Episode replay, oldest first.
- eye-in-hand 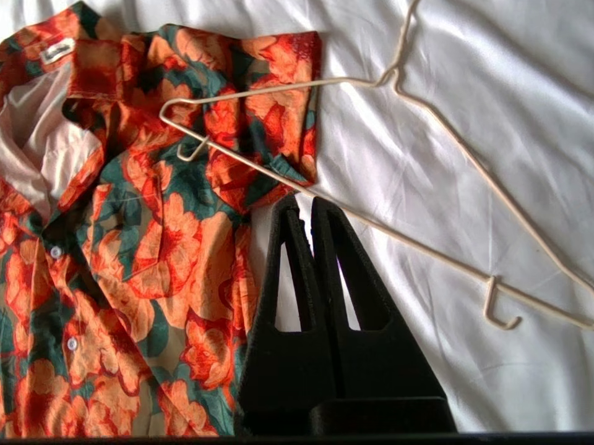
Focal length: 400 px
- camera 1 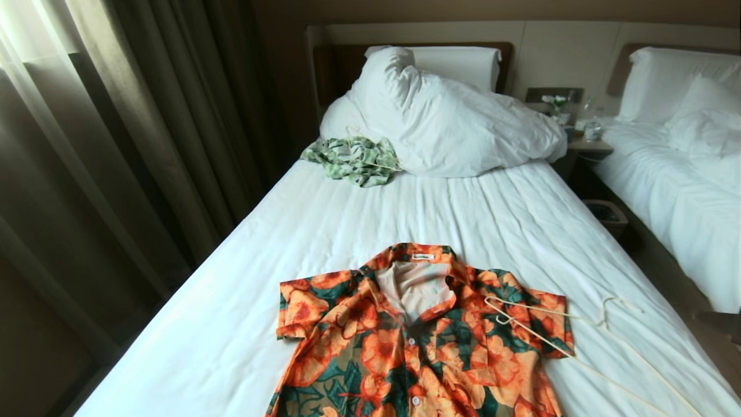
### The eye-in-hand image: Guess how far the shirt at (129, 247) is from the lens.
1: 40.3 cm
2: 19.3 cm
1

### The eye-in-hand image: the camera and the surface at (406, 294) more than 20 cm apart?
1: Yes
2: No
1

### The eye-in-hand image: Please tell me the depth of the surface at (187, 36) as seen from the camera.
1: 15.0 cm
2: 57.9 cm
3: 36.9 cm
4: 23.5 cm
3

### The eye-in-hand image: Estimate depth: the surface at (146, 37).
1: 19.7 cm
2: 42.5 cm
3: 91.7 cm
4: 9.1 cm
2

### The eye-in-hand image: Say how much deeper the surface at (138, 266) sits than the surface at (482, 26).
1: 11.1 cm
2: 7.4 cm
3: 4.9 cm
2

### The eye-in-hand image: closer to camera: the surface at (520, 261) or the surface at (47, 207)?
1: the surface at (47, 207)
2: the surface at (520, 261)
2

